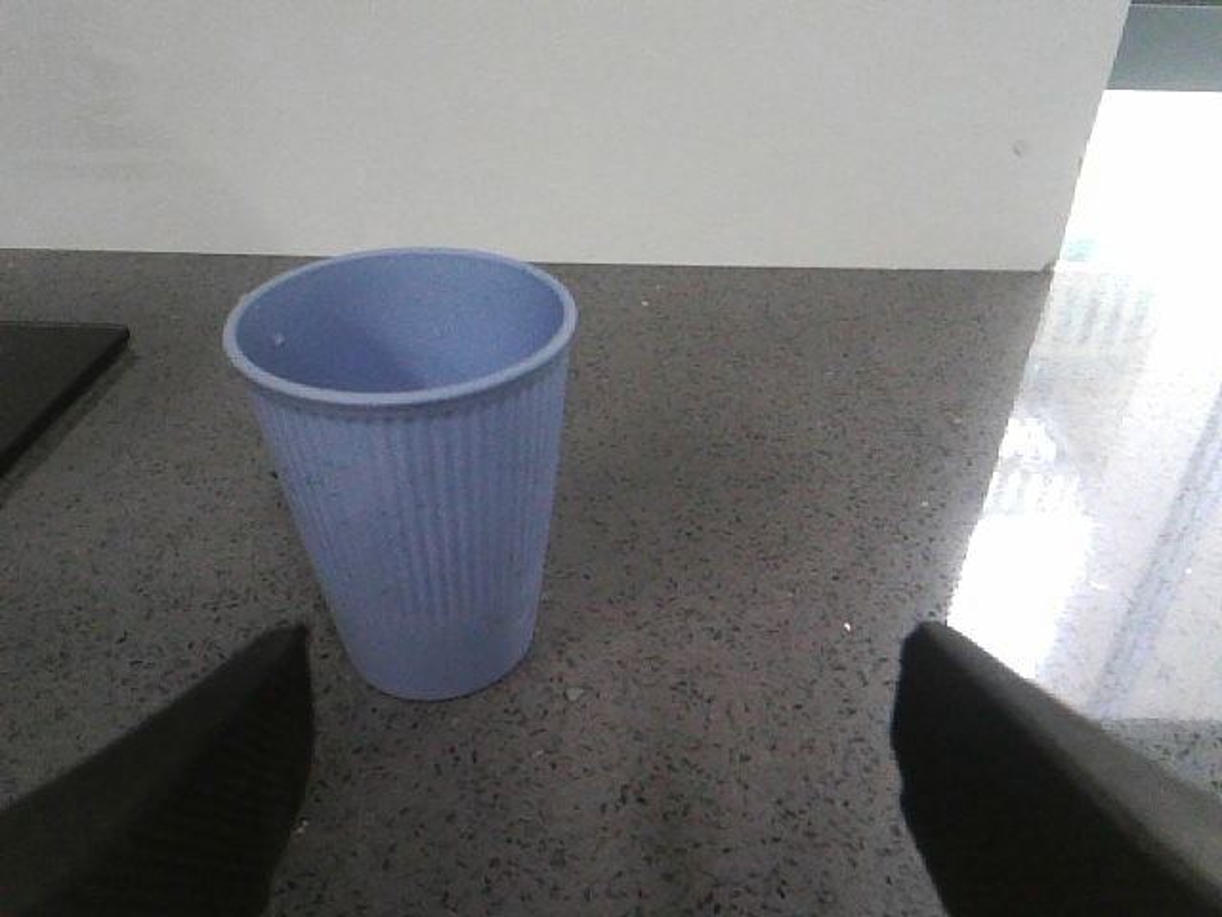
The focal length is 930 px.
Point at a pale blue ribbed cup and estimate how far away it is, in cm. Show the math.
Location: (405, 371)
Edges: (369, 252), (528, 645)
Apparent size = sqrt((528 - 369)^2 + (645 - 252)^2) = 424 px
Real size ≈ 12.0 cm
Depth = focal length * real size / apparent size = 930 * 12.0 / 424 = 26.3 cm
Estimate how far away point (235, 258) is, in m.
0.510
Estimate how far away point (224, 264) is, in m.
0.504
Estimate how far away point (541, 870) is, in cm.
22.2
